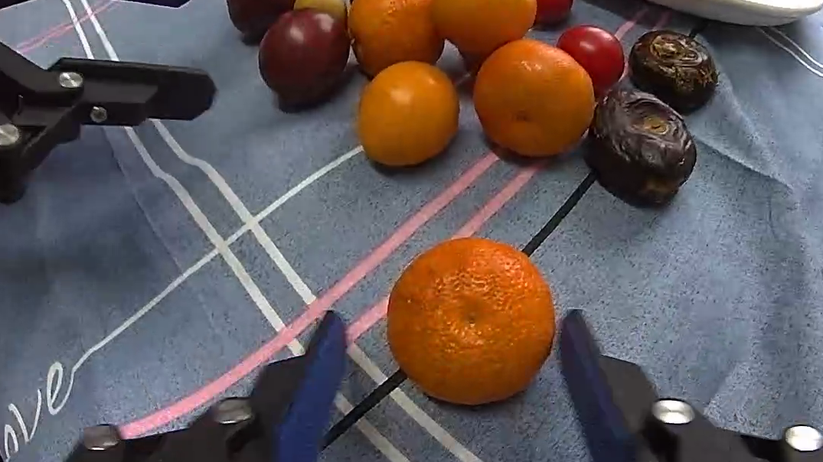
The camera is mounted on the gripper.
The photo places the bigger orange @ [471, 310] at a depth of 11 centimetres.
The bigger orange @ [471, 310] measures 4 centimetres across.
